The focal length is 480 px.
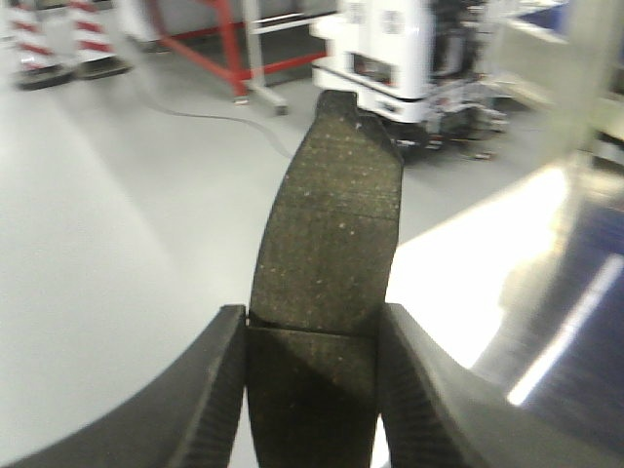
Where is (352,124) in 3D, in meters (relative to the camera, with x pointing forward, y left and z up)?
(0.131, -0.011, 0.026)

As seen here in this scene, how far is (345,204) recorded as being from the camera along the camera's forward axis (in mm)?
127

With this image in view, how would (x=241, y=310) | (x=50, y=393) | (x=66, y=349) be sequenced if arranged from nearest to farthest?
(x=241, y=310)
(x=50, y=393)
(x=66, y=349)

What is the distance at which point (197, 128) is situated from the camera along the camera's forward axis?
2.678 metres

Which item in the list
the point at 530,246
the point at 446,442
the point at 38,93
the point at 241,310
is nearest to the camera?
the point at 446,442

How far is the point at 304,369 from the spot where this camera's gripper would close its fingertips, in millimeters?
11

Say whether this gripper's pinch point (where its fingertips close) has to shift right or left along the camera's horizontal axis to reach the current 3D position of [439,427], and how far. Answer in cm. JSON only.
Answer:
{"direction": "right", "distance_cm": 2.0}

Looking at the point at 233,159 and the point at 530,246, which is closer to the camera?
the point at 530,246

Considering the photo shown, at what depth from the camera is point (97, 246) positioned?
183.4 centimetres

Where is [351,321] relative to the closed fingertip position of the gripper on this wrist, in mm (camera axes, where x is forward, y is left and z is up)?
(5, -11, 3)

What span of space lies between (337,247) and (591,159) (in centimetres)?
63.3

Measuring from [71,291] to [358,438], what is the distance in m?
1.718

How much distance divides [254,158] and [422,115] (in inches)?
32.32

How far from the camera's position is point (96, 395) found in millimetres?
1295

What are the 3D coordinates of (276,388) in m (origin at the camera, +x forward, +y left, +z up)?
(0.126, 0.009, -0.044)

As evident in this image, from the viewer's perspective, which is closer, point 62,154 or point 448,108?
point 448,108

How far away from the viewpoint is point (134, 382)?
1323mm

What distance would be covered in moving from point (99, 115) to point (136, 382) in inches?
79.68

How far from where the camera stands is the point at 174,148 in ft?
8.168

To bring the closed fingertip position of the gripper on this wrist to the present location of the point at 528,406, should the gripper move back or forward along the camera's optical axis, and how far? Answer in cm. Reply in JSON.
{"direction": "forward", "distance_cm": 23.1}

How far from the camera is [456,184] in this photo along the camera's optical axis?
2098 mm

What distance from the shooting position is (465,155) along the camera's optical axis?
90.36 inches

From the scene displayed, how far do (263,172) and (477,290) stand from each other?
1.870m

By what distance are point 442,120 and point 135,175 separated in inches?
56.59

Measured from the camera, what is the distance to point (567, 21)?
23.98 inches

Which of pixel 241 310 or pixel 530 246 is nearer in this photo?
pixel 241 310

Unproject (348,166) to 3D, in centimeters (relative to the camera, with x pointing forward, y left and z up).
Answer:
(12.9, -1.0, 1.4)
